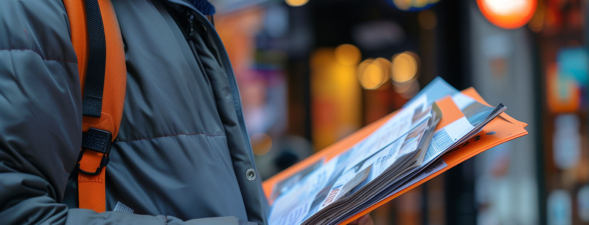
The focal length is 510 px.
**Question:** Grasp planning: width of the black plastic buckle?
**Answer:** 3.5 cm

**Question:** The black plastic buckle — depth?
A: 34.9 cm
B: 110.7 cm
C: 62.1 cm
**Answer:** C

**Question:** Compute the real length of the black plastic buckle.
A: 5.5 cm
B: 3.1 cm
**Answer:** A

